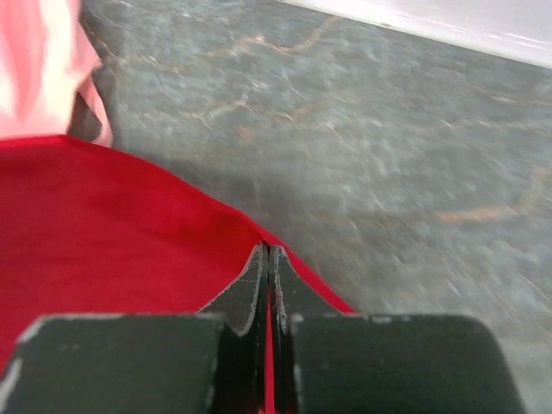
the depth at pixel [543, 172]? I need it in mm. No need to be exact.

about 303 millimetres

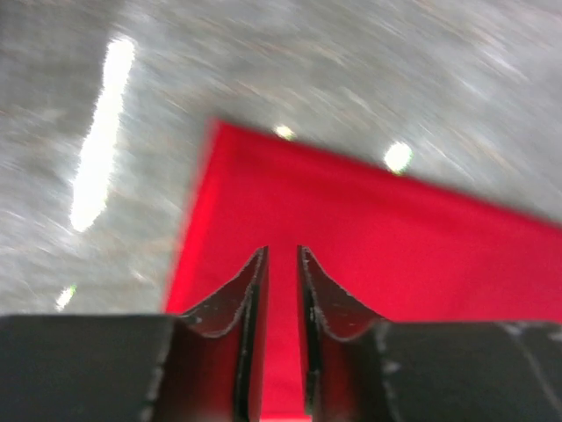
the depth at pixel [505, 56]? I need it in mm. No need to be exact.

about 187 millimetres

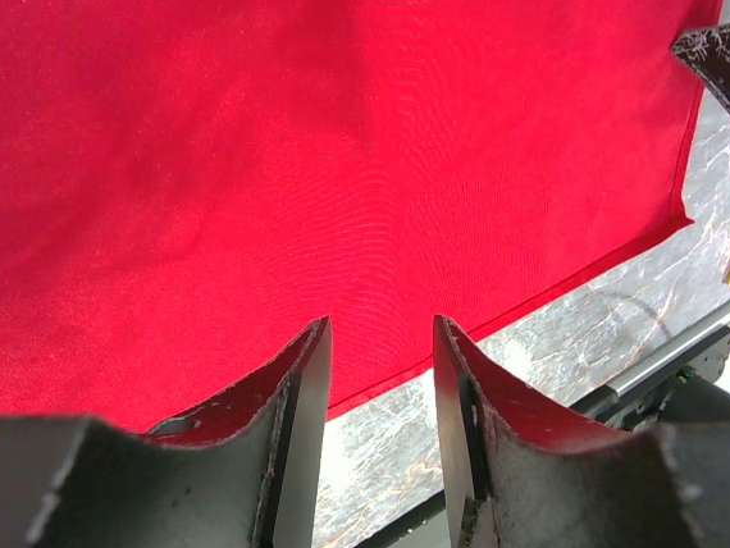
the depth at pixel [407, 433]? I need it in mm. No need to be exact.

about 301 millimetres

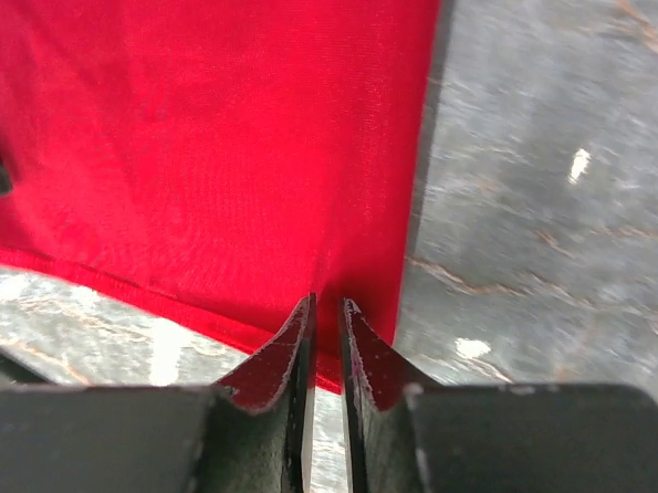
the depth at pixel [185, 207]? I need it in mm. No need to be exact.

about 168 millimetres

